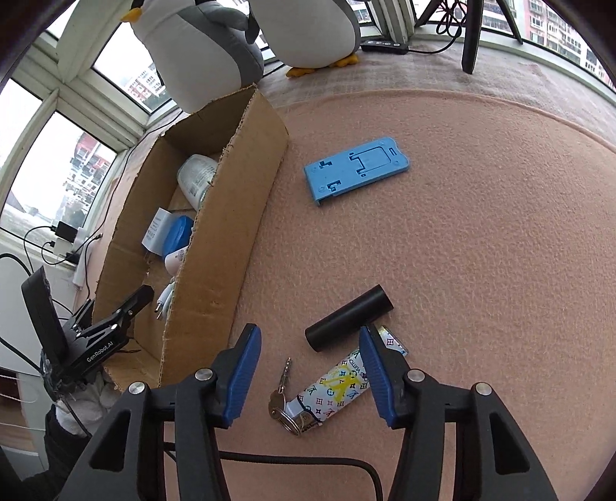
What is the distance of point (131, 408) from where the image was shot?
0.049 m

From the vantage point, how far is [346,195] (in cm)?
16.4

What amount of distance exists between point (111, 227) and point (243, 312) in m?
0.430

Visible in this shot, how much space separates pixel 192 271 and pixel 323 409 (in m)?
0.108

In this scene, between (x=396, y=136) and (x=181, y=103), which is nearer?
(x=396, y=136)

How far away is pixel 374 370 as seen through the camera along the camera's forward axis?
0.083 metres

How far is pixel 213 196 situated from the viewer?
0.416 feet

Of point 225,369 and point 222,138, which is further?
point 222,138

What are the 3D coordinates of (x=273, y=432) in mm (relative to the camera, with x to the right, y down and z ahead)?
(-24, 114, 134)

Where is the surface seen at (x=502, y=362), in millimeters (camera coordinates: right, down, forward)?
(111, 54, 94)

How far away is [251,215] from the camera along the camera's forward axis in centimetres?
16.7

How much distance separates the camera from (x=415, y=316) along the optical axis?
12.4 cm

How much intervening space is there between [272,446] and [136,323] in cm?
20.9

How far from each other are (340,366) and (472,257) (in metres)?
0.102

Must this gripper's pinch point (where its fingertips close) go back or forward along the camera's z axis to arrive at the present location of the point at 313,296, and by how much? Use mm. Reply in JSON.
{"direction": "forward", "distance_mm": 23}

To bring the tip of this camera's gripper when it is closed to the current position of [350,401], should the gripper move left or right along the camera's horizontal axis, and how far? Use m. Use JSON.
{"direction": "right", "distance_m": 0.024}

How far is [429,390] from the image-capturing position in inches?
2.42

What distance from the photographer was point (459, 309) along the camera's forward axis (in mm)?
114

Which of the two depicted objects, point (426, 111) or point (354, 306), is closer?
point (354, 306)

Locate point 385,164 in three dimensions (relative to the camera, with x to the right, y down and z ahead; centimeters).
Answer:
(5.6, -7.4, 15.4)

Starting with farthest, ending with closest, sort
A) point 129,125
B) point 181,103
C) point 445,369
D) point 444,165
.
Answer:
point 129,125, point 181,103, point 444,165, point 445,369

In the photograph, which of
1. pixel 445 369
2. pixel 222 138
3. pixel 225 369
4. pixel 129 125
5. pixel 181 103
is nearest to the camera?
pixel 225 369

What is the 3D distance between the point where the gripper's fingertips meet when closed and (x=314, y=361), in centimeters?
2.4

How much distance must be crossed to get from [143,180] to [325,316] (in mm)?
253

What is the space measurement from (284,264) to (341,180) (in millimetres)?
73

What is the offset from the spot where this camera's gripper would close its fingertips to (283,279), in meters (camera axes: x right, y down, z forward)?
(-0.019, -0.028, 0.035)

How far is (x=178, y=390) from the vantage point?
2.46 inches
